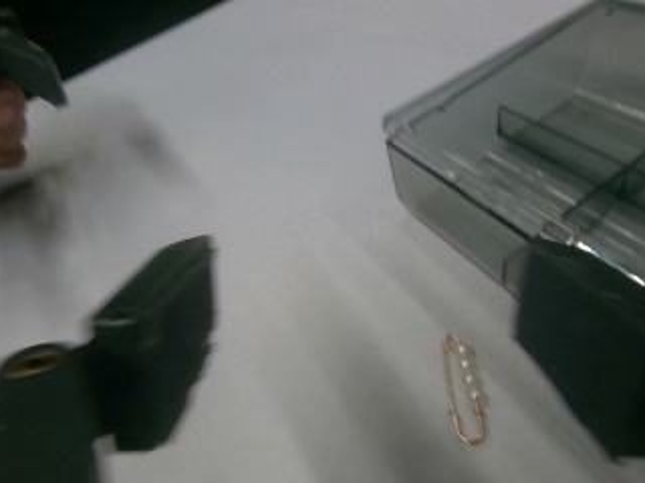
From the camera, how far is the spot at <343, 306>? No need to be exact. Answer: 0.18 m
How do the spot at <125, 339> and the spot at <279, 246> compare, which is closer to the camera? Answer: The spot at <125, 339>
How much extra distance from the camera does the spot at <543, 234> have compared with the spot at <121, 363>? No need to be exact. Answer: 0.06 m
How far is the spot at <535, 129> located from the spot at <125, 339>? No need to be exact. Answer: 0.18 m
Of the spot at <150, 409> and the spot at <535, 129>, is the latter farther from the camera? (Y/N) Answer: Y
I need the actual distance from the spot at <279, 246> to the spot at <343, 306>, not the on-screen one. No need to be exact. Answer: 0.05 m
